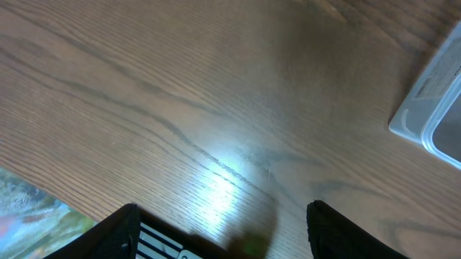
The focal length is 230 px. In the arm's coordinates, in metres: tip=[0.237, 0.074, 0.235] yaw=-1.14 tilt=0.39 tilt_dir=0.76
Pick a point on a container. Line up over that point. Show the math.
Container: pixel (426, 119)
Spot straight below the gripper: (254, 138)
Gap right in the image ≈ 0.170 m
Gap up in the image ≈ 0.033 m
Image right, in the arm's axes = (cos(yaw), sin(yaw)) = (cos(-1.14), sin(-1.14)) = (0.418, -0.909)
Image up, in the arm's axes = (-sin(yaw), cos(yaw)) = (0.909, 0.418)
Move = gap right × image right + gap up × image up = 0.170 × (0.418, -0.909) + 0.033 × (0.909, 0.418) = (0.101, -0.141) m
Goal = tip + move = (0.237, 0.074) + (0.101, -0.141) = (0.338, -0.067) m
Distance to move = √(0.101² + (-0.141)²) = 0.173 m
Lined up before moving (within 0.02 m)? 0.173 ≥ 0.02, so no
